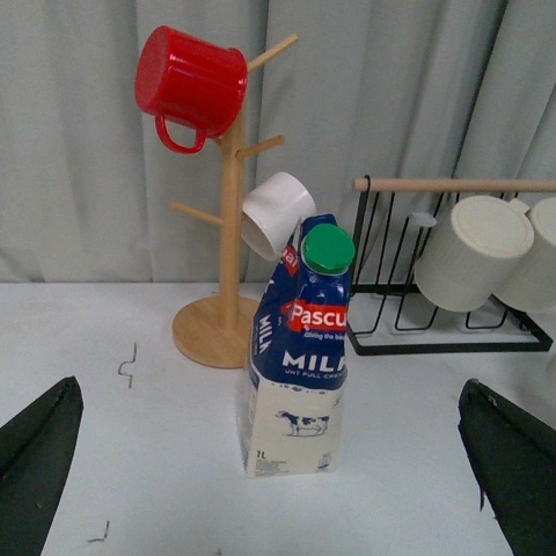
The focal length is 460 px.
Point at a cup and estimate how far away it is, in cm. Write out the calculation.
Location: (190, 80)
Endpoints: (169, 147), (203, 41)
Apparent size = √((203 − 169)² + (147 − 41)²) = 111 px
Physical size ≈ 8.5 cm
Distance from the camera = focal length × physical size ÷ apparent size = 460 × 8.5 ÷ 111 = 35.2 cm
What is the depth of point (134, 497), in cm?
35.7
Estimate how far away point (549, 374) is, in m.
0.385
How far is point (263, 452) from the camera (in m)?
0.350
